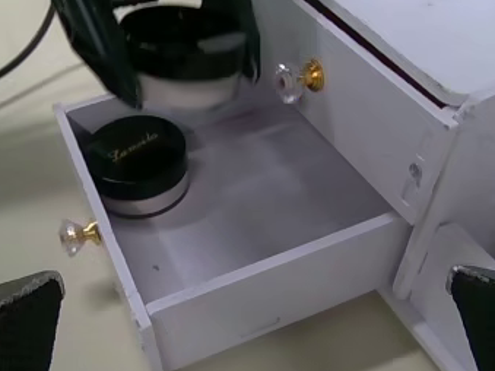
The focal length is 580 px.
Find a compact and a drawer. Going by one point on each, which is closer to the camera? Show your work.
Compact: at (136, 157), depth ≈ 28.7 cm
Drawer: at (389, 130), depth ≈ 21.5 cm
Comparison: 21.5 < 28.7
Closer to the camera: drawer
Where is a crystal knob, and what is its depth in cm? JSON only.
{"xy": [75, 234], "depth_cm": 26.5}
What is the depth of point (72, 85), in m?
0.399
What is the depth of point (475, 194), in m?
0.222
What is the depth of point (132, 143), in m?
0.294
